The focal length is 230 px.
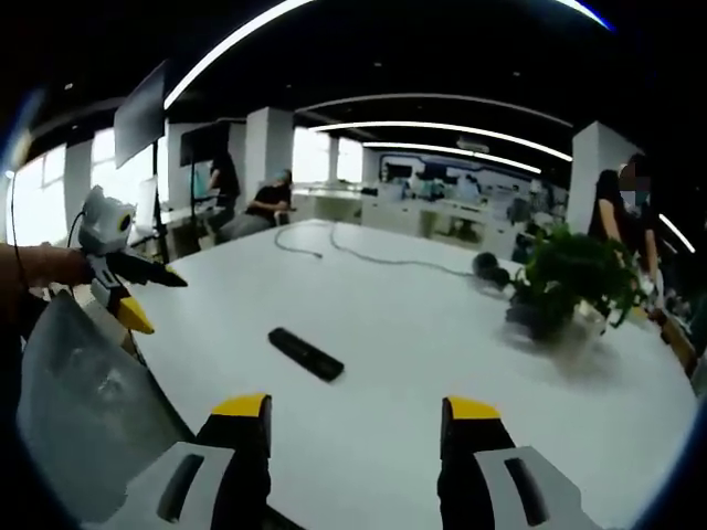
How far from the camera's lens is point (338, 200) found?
3.411 m

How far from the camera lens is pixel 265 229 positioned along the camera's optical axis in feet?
6.605

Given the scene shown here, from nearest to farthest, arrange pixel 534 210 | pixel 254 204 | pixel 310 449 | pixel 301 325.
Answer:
1. pixel 310 449
2. pixel 301 325
3. pixel 254 204
4. pixel 534 210

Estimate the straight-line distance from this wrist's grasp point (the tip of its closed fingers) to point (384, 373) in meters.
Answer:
0.231

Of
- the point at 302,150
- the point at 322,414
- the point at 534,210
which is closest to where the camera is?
the point at 322,414

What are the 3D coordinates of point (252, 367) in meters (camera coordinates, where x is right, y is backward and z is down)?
(-0.160, -0.328, 0.129)

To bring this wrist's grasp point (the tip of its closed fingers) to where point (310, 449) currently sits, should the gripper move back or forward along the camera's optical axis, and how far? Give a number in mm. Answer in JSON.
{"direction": "forward", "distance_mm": 92}

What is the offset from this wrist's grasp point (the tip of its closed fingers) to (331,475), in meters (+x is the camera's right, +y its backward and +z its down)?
(-0.035, -0.064, 0.151)

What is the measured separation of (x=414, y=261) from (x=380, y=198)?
2367mm

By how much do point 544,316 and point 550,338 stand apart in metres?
0.116

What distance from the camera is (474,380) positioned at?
1.059 ft

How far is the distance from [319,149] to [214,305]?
5.507 metres

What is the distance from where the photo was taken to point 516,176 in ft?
14.070

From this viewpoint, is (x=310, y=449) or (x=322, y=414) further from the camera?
(x=322, y=414)

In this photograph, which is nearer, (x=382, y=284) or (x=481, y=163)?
(x=382, y=284)

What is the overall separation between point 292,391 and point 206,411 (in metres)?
0.131

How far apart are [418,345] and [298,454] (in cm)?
27.8

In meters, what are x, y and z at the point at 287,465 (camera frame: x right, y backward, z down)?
(-0.074, -0.196, 0.201)

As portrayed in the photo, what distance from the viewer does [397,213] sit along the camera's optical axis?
2668 mm

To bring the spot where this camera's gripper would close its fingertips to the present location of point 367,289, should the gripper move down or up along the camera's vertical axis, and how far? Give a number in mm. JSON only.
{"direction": "up", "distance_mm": 44}

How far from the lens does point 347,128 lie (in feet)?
16.764

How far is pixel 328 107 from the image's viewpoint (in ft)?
11.456

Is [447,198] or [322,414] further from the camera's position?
[447,198]

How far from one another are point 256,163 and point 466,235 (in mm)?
4012

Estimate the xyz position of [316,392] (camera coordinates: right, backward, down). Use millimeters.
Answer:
(-52, -300, 150)

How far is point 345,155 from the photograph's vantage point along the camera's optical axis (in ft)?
17.605

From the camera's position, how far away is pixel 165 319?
39.7 centimetres
